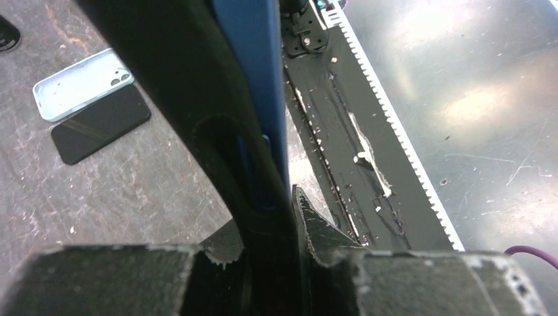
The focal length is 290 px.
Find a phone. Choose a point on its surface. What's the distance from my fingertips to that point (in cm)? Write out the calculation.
Where the fingertips would meet: pixel (280, 194), depth ≈ 14.9 cm
Phone: pixel (117, 113), depth ≈ 43.9 cm
Forward = object depth - fingertip depth = 43.9 - 14.9 = 29.0 cm
Right of the fingertips ≈ -25.6 cm
Down from the fingertips ≈ -8.9 cm
Straight-line distance = sqrt(forward^2 + right^2 + down^2) = sqrt(29.0^2 + (-25.6)^2 + (-8.9)^2) = 39.7 cm
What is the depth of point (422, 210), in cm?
39.3
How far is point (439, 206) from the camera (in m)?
0.394
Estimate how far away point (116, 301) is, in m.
0.031
